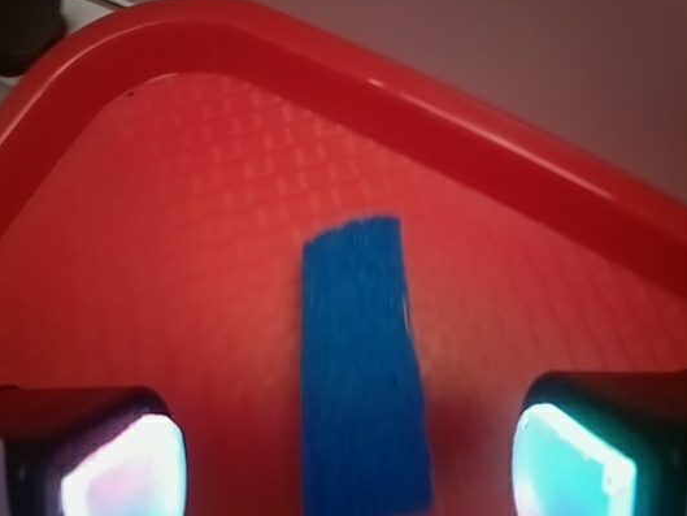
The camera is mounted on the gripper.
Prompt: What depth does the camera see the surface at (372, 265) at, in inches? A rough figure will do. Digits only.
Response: 5

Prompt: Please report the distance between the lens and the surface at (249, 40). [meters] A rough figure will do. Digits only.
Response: 0.13

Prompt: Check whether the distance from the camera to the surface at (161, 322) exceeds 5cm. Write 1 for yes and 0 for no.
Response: 1

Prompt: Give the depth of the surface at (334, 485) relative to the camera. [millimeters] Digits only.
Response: 106

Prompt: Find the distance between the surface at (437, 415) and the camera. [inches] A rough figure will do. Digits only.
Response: 5

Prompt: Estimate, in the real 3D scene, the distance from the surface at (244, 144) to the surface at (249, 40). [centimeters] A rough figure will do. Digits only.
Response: 3

